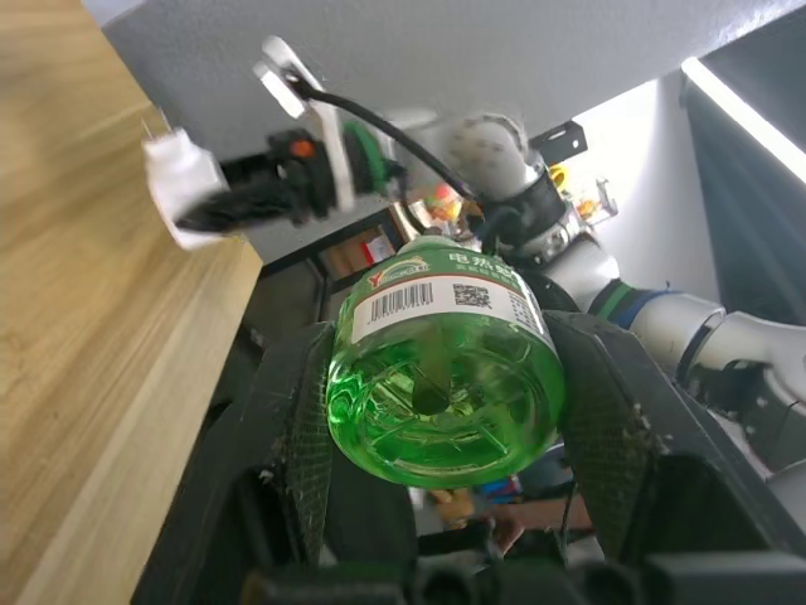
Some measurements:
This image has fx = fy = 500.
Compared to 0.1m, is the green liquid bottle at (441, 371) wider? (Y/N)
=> N.
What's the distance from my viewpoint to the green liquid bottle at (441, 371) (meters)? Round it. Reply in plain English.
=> Seen from the camera, the green liquid bottle at (441, 371) lies at a depth of 0.09m.
